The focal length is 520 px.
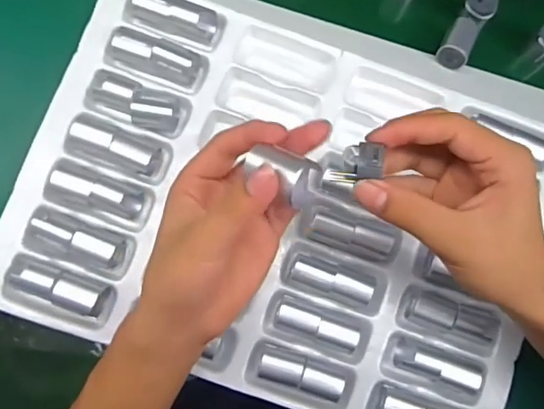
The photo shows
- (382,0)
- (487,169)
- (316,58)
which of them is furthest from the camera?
(382,0)

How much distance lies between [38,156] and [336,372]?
31.3cm

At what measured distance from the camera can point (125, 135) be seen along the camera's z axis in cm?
45.4

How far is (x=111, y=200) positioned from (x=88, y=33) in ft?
0.52

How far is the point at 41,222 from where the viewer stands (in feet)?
1.43

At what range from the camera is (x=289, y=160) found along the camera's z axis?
298 millimetres

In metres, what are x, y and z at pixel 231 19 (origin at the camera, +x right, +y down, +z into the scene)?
(-0.037, -0.170, 0.482)

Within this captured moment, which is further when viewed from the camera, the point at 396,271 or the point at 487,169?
the point at 396,271

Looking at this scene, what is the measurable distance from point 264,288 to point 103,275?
136 millimetres

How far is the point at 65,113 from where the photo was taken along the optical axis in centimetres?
46.3

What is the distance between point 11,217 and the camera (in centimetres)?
45.0

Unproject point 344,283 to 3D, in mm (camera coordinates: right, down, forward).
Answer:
(62, 67, 433)

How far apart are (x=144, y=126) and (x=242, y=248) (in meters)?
0.19

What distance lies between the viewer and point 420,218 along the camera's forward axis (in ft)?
0.92

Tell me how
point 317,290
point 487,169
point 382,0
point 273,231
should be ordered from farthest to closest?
point 382,0
point 317,290
point 273,231
point 487,169

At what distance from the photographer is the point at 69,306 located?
431mm

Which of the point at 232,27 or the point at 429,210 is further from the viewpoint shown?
the point at 232,27

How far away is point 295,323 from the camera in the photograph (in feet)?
1.42

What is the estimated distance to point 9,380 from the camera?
3.820 ft

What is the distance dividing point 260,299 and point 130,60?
9.40 inches

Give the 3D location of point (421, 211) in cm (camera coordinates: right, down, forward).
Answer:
(8.2, 0.4, 28.0)

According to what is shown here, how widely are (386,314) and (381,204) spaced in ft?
0.64

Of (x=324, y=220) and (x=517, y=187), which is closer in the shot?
(x=517, y=187)
